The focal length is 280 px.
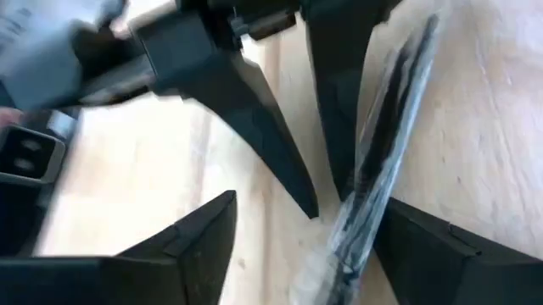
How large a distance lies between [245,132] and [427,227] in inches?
2.50

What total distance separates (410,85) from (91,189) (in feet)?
0.79

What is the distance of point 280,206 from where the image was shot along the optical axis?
0.424ft

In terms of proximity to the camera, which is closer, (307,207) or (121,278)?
(121,278)

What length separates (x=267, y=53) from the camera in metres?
0.17

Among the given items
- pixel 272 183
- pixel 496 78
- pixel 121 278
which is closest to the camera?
pixel 121 278

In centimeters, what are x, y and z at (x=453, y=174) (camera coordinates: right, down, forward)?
(6.4, 0.7, 9.8)

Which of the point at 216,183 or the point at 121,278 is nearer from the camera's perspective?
the point at 121,278

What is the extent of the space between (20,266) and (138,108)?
216mm

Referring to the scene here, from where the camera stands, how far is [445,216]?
0.10m

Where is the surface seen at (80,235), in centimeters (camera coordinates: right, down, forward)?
(-14.8, 6.2, 20.8)

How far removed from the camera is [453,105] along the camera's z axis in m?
0.10

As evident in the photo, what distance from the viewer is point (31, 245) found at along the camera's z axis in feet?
0.79

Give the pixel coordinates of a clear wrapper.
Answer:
(390,127)

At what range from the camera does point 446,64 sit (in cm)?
11.2

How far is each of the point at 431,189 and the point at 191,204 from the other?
0.12 metres

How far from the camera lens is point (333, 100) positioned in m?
0.10

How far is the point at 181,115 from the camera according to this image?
0.635 feet
